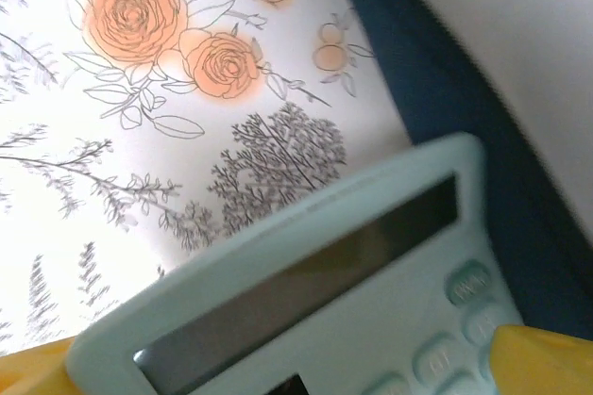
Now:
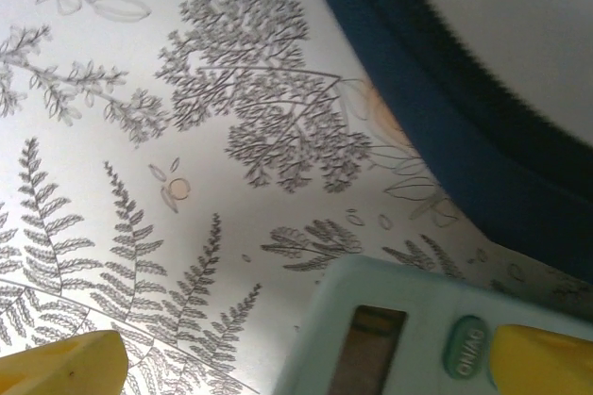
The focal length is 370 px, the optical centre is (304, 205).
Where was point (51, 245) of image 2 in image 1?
hidden
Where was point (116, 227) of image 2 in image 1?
hidden
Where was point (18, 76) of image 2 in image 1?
[80, 183]
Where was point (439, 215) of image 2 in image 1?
hidden
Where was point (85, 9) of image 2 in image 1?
[145, 125]
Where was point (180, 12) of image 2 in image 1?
[233, 133]
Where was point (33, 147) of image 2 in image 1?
[90, 249]
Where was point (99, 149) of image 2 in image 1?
[152, 254]
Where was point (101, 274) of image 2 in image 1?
hidden
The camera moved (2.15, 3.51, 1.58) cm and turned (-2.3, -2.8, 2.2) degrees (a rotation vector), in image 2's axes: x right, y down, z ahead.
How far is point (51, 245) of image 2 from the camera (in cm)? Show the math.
Match in image 1: hidden, so can't triangulate
Estimated depth ≈ 12.9 cm
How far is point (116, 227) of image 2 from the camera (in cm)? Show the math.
Match in image 1: hidden, so can't triangulate
Estimated depth ≈ 12.9 cm
